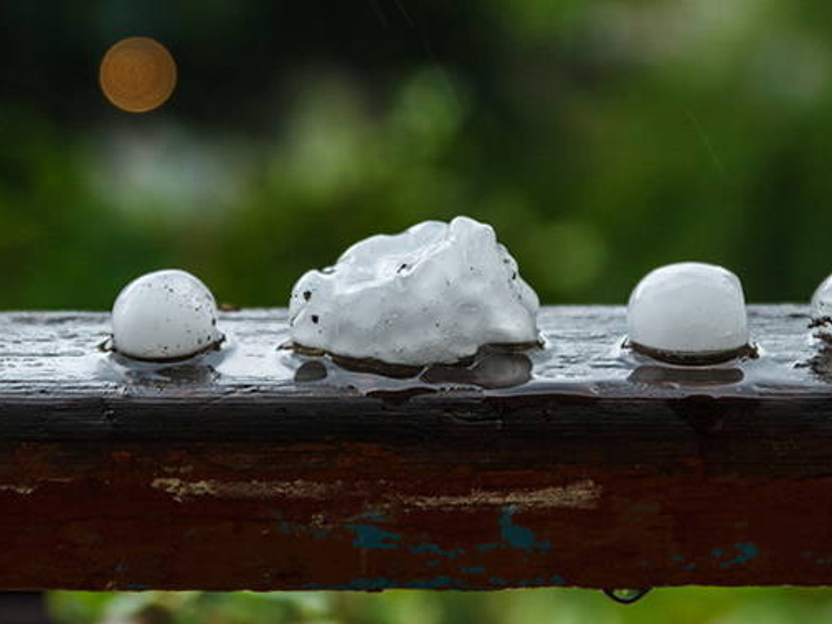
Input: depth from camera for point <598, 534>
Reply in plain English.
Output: Point <598, 534> sits about 35.2cm away.
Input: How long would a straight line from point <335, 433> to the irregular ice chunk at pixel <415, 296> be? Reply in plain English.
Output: About 3.9cm apart.
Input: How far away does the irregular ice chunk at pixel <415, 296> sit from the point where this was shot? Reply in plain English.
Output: The depth is 36.9cm.
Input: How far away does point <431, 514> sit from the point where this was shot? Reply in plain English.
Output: 35.0cm from the camera.
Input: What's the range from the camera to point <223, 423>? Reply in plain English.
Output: It's about 34.8cm away.
